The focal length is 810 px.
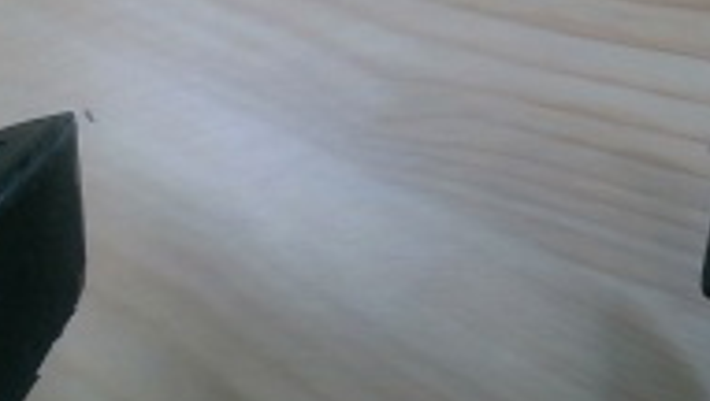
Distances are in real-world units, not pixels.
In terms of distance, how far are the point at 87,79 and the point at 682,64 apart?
0.108 metres

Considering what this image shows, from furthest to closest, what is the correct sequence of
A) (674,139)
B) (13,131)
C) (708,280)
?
(674,139)
(708,280)
(13,131)

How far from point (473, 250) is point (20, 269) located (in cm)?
6.9

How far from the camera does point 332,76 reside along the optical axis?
14.5 centimetres

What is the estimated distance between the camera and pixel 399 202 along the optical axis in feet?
0.432

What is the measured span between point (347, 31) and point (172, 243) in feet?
0.168

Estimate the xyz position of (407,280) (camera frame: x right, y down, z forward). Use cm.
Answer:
(0.8, 1.2, 12.5)

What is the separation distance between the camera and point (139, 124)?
14.4 cm

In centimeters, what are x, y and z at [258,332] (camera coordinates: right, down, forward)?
(-1.5, 2.0, 12.4)

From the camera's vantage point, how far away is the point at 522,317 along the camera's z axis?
0.121 m

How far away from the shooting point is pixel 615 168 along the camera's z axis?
131mm

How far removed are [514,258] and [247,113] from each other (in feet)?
0.173

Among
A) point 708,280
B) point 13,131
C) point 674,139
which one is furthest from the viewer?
point 674,139

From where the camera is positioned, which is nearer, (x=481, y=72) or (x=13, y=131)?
(x=13, y=131)

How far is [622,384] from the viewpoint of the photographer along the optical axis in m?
0.116

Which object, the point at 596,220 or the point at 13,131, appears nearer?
the point at 13,131

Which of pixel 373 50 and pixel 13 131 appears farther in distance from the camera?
pixel 373 50

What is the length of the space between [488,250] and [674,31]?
54mm

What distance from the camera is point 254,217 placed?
0.133 metres

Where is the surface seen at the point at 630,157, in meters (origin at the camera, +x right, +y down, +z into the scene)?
(0.044, -0.007, 0.132)

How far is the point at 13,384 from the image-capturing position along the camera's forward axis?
0.081m

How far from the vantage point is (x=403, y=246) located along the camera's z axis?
0.128 meters
